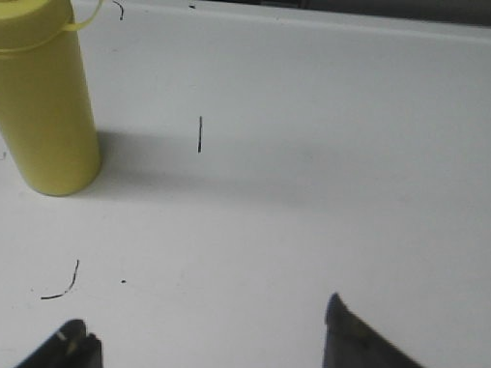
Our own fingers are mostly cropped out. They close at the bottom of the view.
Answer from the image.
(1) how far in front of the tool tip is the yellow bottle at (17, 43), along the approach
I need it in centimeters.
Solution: Roughly 15.4 centimeters ahead of the tips.
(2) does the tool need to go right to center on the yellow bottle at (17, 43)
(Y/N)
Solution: N
